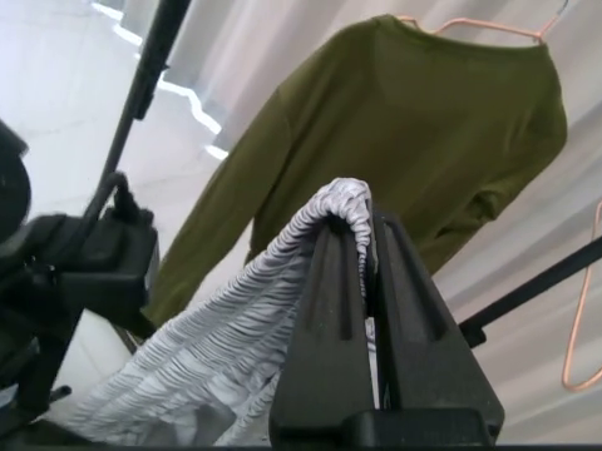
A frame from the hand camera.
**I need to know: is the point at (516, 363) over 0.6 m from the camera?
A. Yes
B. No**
A

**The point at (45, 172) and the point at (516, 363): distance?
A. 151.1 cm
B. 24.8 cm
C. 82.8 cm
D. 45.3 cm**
A

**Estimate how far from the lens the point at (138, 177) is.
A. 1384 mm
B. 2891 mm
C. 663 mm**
A

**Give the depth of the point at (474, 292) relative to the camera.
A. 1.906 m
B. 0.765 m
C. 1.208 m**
C

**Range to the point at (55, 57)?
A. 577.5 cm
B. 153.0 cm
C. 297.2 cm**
B

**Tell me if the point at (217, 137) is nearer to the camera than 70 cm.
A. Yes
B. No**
B

